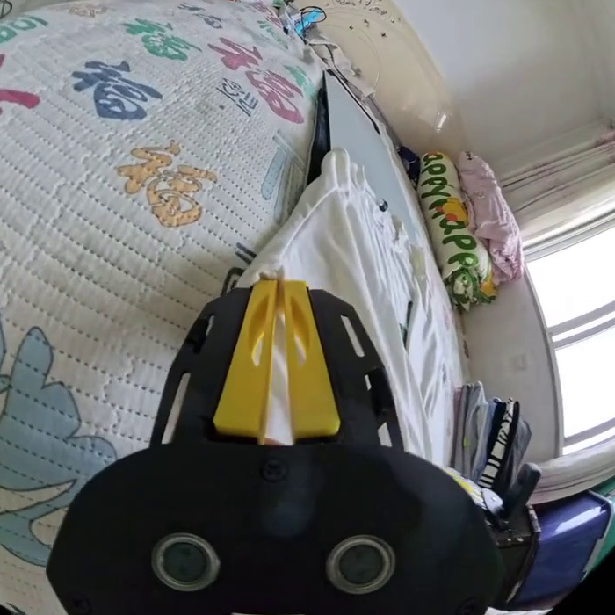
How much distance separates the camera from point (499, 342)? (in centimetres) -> 174.2 cm
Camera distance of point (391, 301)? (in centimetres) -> 49.2 cm
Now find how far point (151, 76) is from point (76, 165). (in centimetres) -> 19.3 cm
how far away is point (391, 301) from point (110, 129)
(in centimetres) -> 52.4 cm
